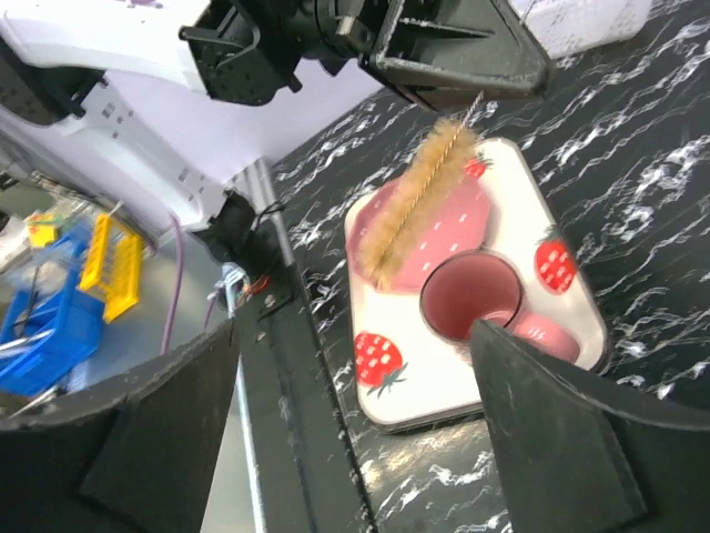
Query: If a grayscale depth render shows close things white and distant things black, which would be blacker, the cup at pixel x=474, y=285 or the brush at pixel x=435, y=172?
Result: the cup
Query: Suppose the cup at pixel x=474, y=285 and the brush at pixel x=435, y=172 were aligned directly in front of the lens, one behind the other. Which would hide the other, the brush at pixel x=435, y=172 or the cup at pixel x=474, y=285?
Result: the brush
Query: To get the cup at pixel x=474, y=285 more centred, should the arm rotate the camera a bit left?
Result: no
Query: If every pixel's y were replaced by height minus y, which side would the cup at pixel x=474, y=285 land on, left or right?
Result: right
